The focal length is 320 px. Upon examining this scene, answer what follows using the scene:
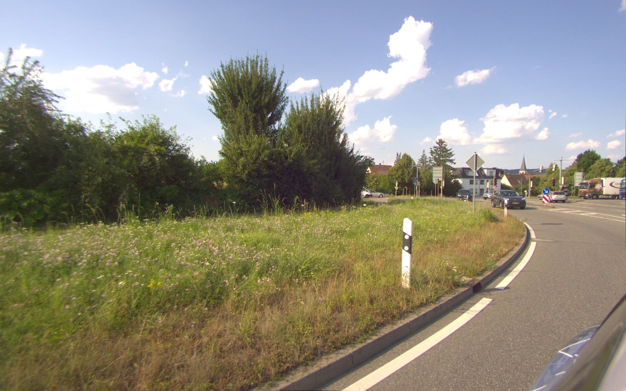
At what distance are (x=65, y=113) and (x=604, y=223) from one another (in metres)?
23.9

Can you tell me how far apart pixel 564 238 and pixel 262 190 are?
501 inches

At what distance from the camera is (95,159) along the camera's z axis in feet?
35.2

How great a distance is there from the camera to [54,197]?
33.7ft

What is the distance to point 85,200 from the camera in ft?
33.0

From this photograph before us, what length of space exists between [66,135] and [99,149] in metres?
1.27

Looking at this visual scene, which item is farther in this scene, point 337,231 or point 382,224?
point 382,224

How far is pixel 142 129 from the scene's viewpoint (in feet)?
45.0

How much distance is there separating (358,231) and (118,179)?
838 centimetres

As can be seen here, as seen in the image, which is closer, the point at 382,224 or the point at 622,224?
the point at 382,224

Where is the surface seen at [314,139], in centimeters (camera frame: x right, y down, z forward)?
(44, -394, 2548)

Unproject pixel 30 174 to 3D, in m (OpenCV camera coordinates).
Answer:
(-9.53, -0.58, 11.07)

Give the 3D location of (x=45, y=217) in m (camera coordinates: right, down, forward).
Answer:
(-8.19, 0.78, 10.07)

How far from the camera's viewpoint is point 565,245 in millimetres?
9049

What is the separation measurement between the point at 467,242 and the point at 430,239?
1.06 m

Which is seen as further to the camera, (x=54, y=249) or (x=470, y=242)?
(x=470, y=242)

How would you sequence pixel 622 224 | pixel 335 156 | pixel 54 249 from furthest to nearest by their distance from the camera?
1. pixel 335 156
2. pixel 622 224
3. pixel 54 249

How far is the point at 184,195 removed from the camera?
574 inches

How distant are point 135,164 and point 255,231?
7.55m

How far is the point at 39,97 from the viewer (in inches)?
398

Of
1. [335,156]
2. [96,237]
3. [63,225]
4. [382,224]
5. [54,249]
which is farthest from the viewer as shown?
[335,156]

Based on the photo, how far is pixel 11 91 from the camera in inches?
373

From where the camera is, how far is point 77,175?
393 inches
